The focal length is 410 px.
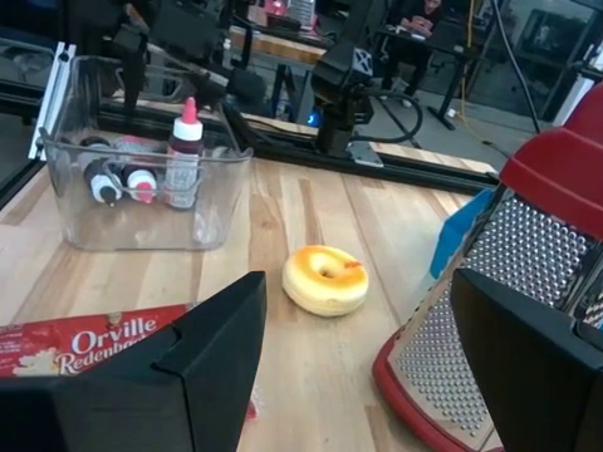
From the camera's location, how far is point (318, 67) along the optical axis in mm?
584

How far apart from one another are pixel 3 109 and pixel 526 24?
512.4cm

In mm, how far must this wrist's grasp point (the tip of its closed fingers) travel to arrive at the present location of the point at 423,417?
217

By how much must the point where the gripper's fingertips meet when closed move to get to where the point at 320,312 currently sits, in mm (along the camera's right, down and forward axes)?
(-1, 60, 260)

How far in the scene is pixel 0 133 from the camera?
2.235 m

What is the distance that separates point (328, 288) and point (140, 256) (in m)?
0.177

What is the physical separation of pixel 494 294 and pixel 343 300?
287 mm

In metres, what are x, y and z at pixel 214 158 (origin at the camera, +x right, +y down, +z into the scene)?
(-0.071, -0.056, 0.344)

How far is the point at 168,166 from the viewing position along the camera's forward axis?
0.341 m

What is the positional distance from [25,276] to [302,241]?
256 mm

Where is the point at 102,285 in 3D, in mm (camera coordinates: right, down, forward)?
(-164, 49, 351)

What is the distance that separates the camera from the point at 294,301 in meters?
0.384

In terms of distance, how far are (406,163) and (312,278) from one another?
16.34 inches

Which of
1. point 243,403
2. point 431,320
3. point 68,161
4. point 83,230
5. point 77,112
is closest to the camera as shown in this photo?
point 243,403

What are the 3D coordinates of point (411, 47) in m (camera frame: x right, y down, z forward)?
(1.087, -1.769, 3.943)

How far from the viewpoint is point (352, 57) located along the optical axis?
56.1 centimetres

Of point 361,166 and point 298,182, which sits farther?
point 361,166

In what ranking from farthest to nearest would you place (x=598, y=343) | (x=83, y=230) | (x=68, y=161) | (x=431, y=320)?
(x=83, y=230) → (x=68, y=161) → (x=431, y=320) → (x=598, y=343)

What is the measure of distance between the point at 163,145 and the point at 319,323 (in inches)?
14.59

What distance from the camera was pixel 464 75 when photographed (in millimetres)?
4261

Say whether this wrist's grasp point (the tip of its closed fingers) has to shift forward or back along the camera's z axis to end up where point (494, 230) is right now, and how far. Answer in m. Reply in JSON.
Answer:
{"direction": "forward", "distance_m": 0.123}

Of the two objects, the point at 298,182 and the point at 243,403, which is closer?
the point at 243,403

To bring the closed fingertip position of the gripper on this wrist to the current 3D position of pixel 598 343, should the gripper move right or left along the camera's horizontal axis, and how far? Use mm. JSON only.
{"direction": "right", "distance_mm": 29}

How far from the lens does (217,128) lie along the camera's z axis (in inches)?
19.91

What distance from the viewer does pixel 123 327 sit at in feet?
0.983

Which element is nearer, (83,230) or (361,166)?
(83,230)

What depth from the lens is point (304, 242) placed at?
1.533 feet
